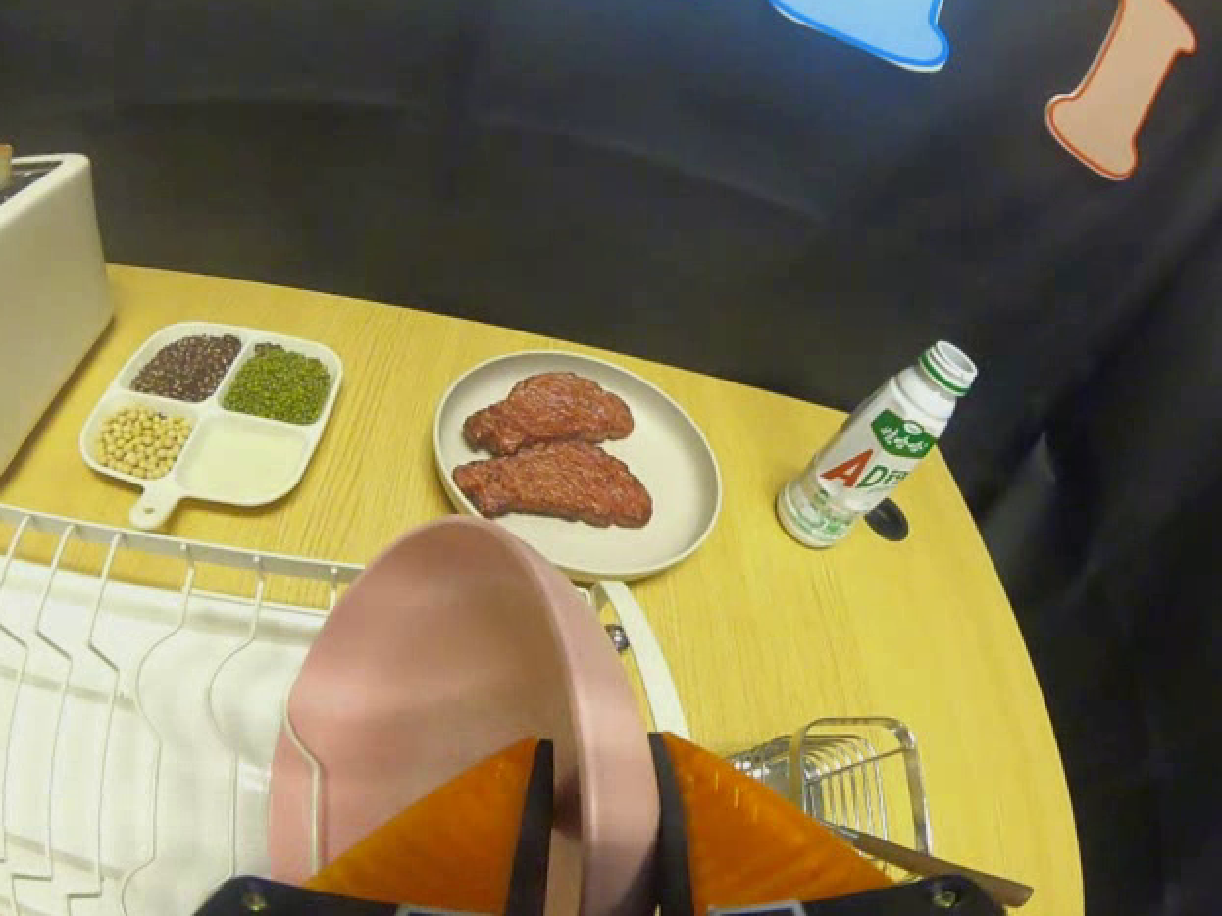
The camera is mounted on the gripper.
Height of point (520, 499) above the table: 2.0 centimeters
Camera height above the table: 31.9 centimeters
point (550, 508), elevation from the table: 1.6 centimeters
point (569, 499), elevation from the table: 2.1 centimeters
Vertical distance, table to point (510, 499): 2.1 centimeters
